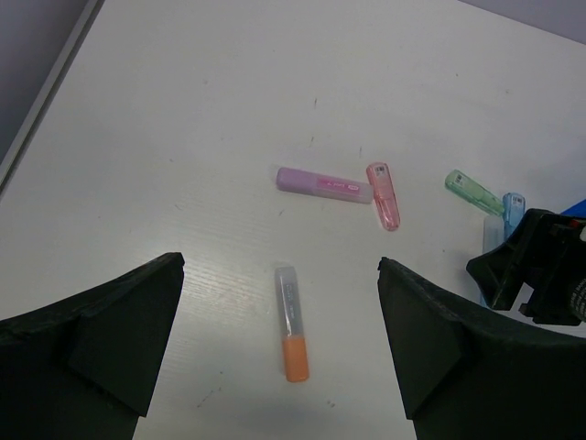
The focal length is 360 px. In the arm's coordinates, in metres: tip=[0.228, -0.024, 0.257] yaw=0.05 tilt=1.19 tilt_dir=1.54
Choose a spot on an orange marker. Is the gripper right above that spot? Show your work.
Orange marker: pixel (286, 279)
Going straight down, the gripper lands at: (244, 307)
Error right in the picture: about 0.042 m
Error up in the picture: about 0.030 m
Picture right, in the arm's axes = (cos(yaw), sin(yaw)) = (cos(0.05), sin(0.05)) = (0.999, 0.050)
Picture up, in the arm's axes = (-sin(yaw), cos(yaw)) = (-0.050, 0.999)
Move = error right * picture right + error up * picture up = 0.042 * (0.999, 0.050) + 0.030 * (-0.050, 0.999) = (0.040, 0.032) m
Goal = tip + move = (0.228, -0.024) + (0.040, 0.032) = (0.268, 0.008) m
Length of the move = sqrt(0.040^2 + 0.032^2) = 0.051 m
Lined up (within 0.02 m)? 0.051 >= 0.02, so no
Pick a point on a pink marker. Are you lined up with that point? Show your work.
Pink marker: pixel (291, 181)
Going straight down, the gripper lands at: (244, 307)
Error right in the picture: about 0.045 m
Error up in the picture: about 0.141 m
Picture right, in the arm's axes = (cos(yaw), sin(yaw)) = (cos(0.05), sin(0.05)) = (0.999, 0.050)
Picture up, in the arm's axes = (-sin(yaw), cos(yaw)) = (-0.050, 0.999)
Move = error right * picture right + error up * picture up = 0.045 * (0.999, 0.050) + 0.141 * (-0.050, 0.999) = (0.038, 0.143) m
Goal = tip + move = (0.228, -0.024) + (0.038, 0.143) = (0.266, 0.119) m
Length of the move = sqrt(0.038^2 + 0.143^2) = 0.148 m
Lined up (within 0.02 m)? 0.148 >= 0.02, so no
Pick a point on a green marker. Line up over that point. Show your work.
Green marker: pixel (459, 182)
Going straight down, the gripper lands at: (244, 307)
Error right in the picture: about 0.262 m
Error up in the picture: about 0.157 m
Picture right, in the arm's axes = (cos(yaw), sin(yaw)) = (cos(0.05), sin(0.05)) = (0.999, 0.050)
Picture up, in the arm's axes = (-sin(yaw), cos(yaw)) = (-0.050, 0.999)
Move = error right * picture right + error up * picture up = 0.262 * (0.999, 0.050) + 0.157 * (-0.050, 0.999) = (0.254, 0.170) m
Goal = tip + move = (0.228, -0.024) + (0.254, 0.170) = (0.482, 0.146) m
Length of the move = sqrt(0.254^2 + 0.170^2) = 0.306 m
Lined up before the move (within 0.02 m)? 0.306 >= 0.02, so no
